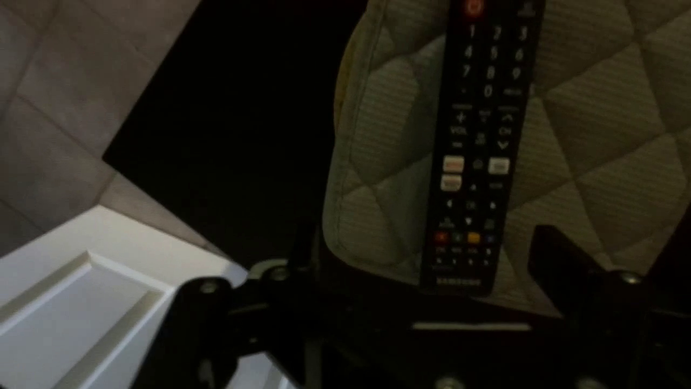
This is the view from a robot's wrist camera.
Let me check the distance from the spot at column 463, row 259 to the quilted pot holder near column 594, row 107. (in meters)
Around 0.107 meters.
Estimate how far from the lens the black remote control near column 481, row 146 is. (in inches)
It's about 7.9 inches away.
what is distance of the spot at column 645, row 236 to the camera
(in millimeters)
About 237 millimeters from the camera.
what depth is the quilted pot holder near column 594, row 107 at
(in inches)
8.4 inches from the camera.
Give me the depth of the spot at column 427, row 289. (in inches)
That's 9.2 inches.
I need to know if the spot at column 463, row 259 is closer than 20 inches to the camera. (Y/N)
Y
